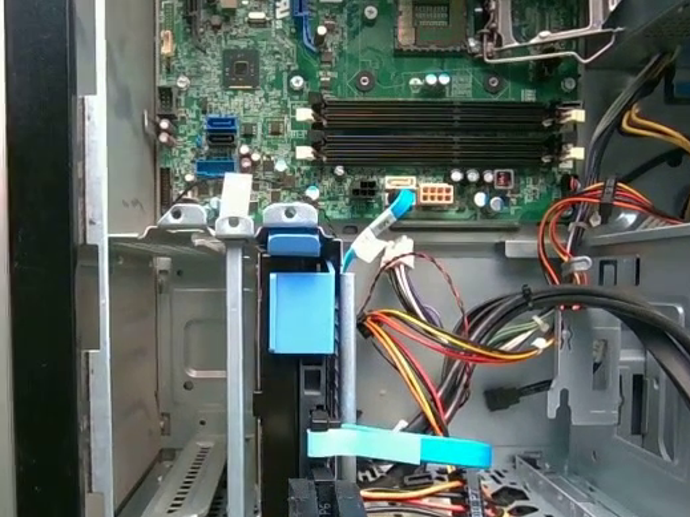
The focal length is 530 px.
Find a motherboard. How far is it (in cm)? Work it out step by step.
Position in the image: (350, 89)
Endpoints: (158, 101), (577, 101)
Span in pixels = 577 − 158 = 419 px
Physical span ≈ 24.0 cm
Depth = focal length × physical span / span in pixels = 530 × 24.0 / 419 = 30.4 cm
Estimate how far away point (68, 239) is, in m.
0.151
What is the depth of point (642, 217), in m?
0.271
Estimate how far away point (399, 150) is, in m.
0.299
